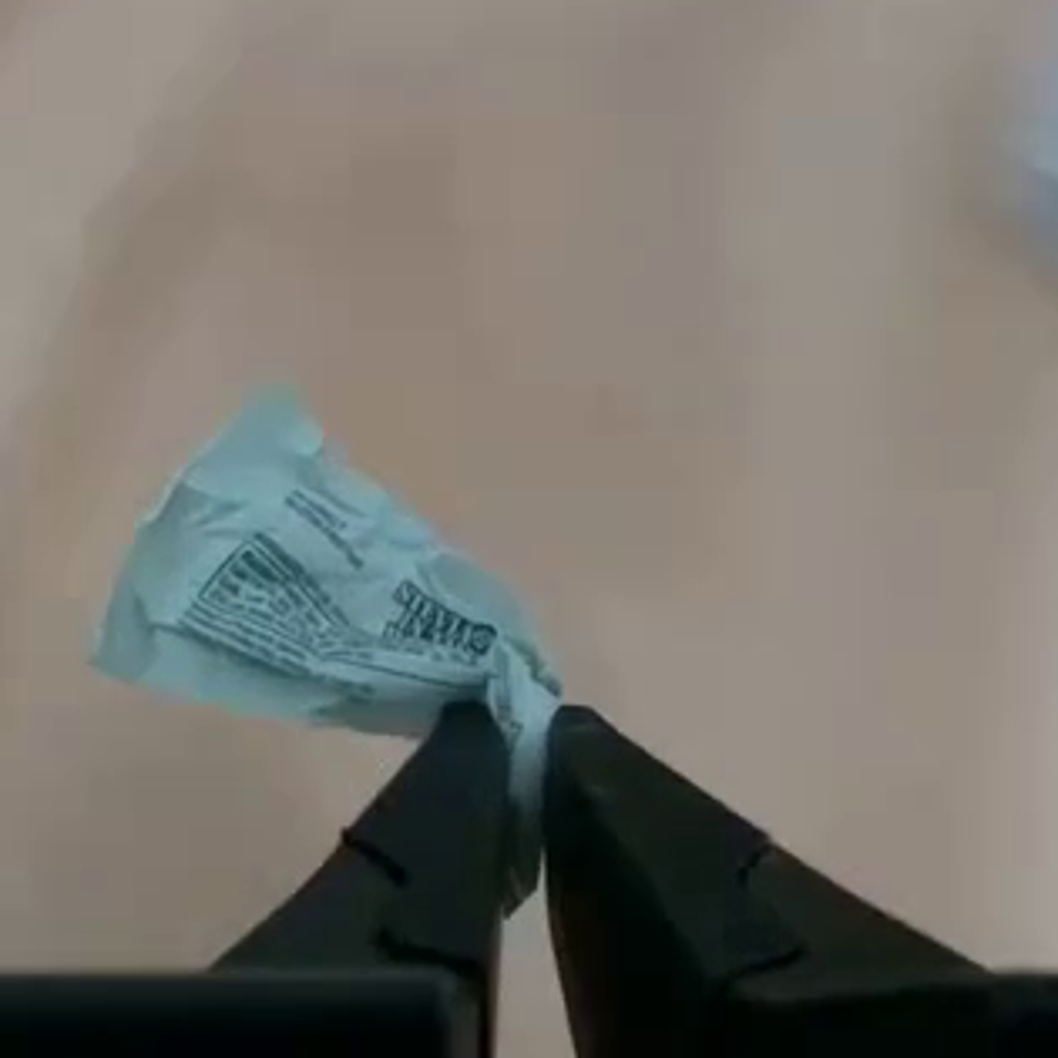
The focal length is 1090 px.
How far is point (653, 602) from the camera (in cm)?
19.9
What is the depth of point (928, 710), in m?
0.20
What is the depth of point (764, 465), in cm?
21.3
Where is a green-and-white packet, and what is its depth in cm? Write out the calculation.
Location: (303, 612)
Edge pixels: (155, 509), (546, 724)
Size in the image = sqrt((546 - 155)^2 + (724 - 509)^2) = 446 px
Actual size ≈ 4.5 cm
Depth = focal length * actual size / size in the image = 1090 * 4.5 / 446 = 11.0 cm
